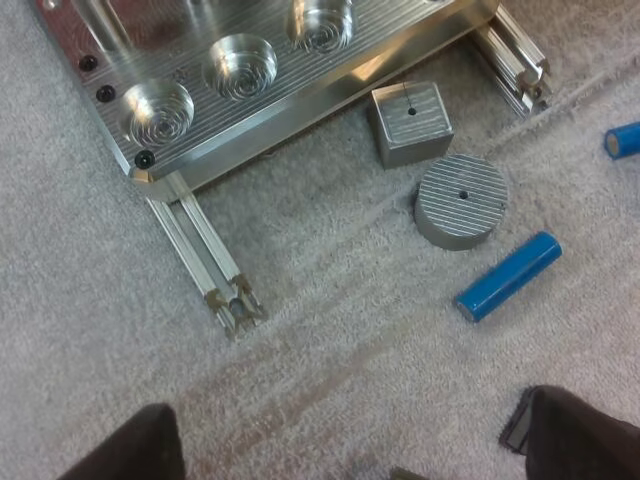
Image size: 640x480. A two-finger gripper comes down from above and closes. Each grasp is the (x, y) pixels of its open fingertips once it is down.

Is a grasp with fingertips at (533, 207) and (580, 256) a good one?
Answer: No

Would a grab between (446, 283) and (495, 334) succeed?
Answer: Yes

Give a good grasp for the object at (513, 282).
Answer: [[453, 332], [558, 227]]

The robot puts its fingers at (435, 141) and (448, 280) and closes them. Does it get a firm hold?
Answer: No

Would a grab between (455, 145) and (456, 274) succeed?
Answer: No

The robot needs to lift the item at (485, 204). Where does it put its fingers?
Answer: [[400, 184], [512, 234]]

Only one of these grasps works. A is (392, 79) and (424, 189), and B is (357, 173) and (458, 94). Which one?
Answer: B

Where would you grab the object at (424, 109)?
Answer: [[354, 163], [460, 103]]

